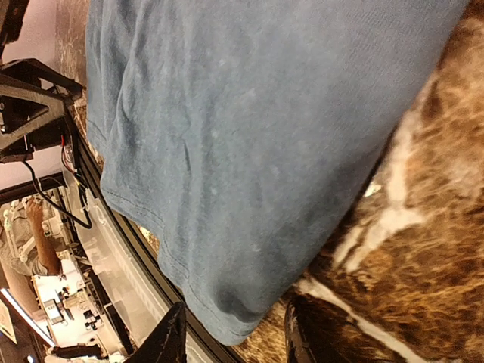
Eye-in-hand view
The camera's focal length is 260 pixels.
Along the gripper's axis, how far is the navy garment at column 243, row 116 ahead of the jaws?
about 15 mm
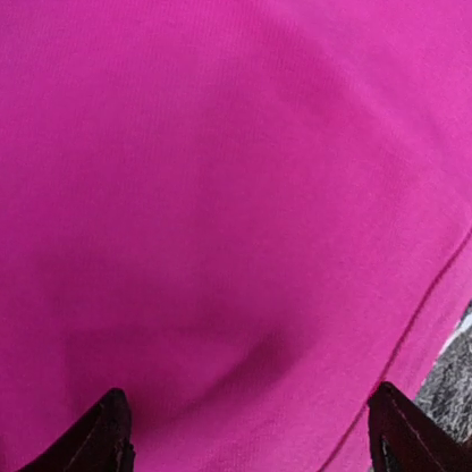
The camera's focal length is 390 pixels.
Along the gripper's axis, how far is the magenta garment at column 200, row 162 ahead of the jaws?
about 41 mm
